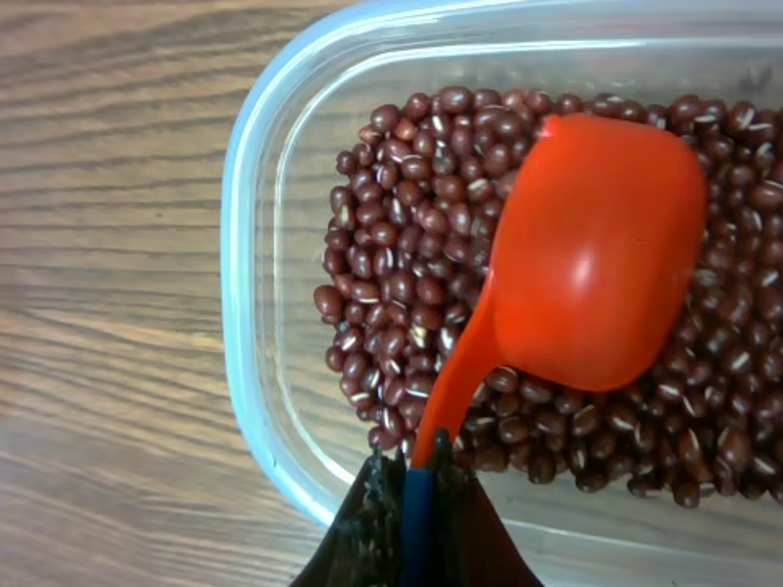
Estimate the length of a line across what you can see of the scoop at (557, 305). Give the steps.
Real size: about 3.9 cm
Opposite edges: (486, 278), (659, 346)
Apparent size = sqrt((659 - 486)^2 + (346 - 278)^2) = 186 px
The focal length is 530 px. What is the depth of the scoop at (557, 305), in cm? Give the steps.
Depth = focal length * real size / apparent size = 530 * 3.9 / 186 = 11.1 cm
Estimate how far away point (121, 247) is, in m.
0.208
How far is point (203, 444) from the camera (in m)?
0.213
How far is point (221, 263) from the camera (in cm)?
19.8
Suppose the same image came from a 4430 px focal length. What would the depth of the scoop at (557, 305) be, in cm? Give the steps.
Depth = focal length * real size / apparent size = 4430 * 3.9 / 186 = 92.9 cm
